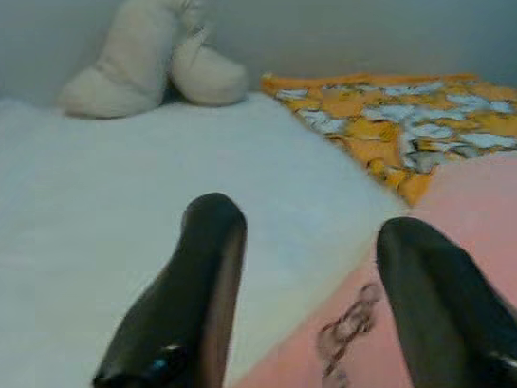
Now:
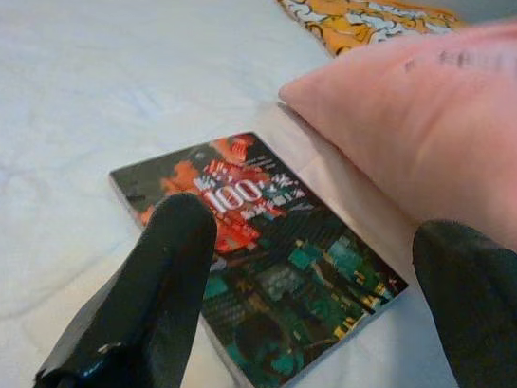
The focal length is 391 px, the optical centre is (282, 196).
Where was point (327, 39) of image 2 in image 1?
[354, 150]
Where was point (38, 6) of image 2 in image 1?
[62, 197]
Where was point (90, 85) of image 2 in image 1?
[113, 301]
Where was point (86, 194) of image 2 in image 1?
out of view
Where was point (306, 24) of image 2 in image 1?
[327, 136]
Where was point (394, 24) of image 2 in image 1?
[414, 107]
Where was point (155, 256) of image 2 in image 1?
on the gripper
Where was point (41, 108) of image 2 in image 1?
[60, 359]
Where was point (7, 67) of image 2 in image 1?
[27, 300]
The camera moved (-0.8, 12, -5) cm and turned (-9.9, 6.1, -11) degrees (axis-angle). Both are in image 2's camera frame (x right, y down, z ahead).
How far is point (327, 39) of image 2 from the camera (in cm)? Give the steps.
Match in image 1: (354, 150)
Lens distortion: small
With the camera's turn undone = (354, 150) rotated by (9.9, -6.1, 11) degrees = (328, 92)
Parallax in y = 92 - 39 = 53 px
Pixels from centre = 92 - 196 = -104 px
Depth = (focal length * move down - pixels from centre * move ahead) / parallax = (391 * 12 - (-104) * (-5)) / 53 = (4692 - 520) / 53 = 4172 / 53 = 78.7 cm
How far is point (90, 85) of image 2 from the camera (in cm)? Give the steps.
Match in image 1: (113, 301)
Lens distortion: small
With the camera's turn undone = (113, 301) rotated by (9.9, -6.1, 11) degrees = (55, 196)
Parallax in y = 196 - 85 = 111 px
Pixels from centre = 196 - 196 = 0 px
Depth = (focal length * move down - pixels from centre * move ahead) / parallax = (391 * 12 - 0 * (-5)) / 111 = (4692 - 0) / 111 = 4692 / 111 = 42.3 cm
